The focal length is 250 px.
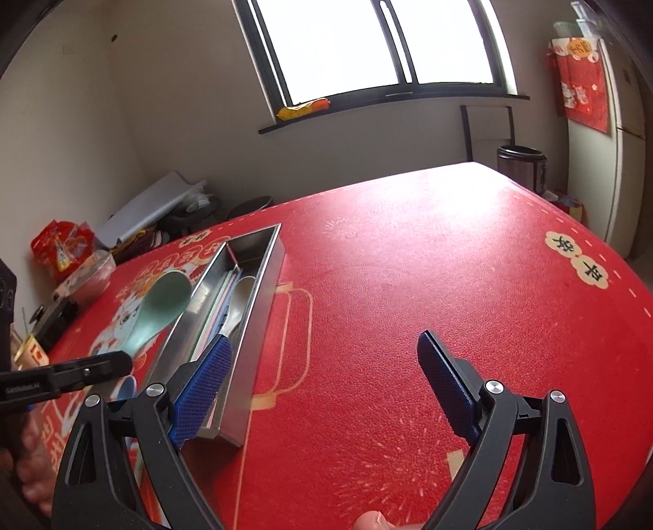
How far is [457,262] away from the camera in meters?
0.236

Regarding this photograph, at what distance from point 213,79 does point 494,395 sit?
144.2cm

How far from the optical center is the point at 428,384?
14.6 centimetres

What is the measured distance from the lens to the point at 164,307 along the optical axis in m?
0.179

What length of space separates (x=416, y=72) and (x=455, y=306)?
1.391m

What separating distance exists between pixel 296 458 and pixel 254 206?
1133mm

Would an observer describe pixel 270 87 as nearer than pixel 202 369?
No

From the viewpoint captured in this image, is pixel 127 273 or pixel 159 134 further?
pixel 159 134

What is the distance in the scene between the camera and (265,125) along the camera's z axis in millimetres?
1062

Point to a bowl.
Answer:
(88, 277)

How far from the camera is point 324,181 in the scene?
121.3 cm

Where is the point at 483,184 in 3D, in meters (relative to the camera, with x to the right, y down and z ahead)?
(0.295, -0.159, 0.372)

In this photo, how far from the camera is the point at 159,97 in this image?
3.003ft

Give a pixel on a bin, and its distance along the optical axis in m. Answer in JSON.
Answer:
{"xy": [520, 167], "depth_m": 0.763}

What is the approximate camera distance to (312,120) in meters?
1.048

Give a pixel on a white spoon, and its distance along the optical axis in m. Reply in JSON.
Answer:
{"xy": [241, 290], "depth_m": 0.273}

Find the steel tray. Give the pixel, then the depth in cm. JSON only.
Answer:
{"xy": [261, 310], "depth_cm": 23.4}

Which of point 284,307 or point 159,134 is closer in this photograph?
point 284,307

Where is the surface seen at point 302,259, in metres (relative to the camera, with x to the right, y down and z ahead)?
(-0.025, -0.016, 0.329)

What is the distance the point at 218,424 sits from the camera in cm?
11.9

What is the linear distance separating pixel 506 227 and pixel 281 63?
4.324 feet
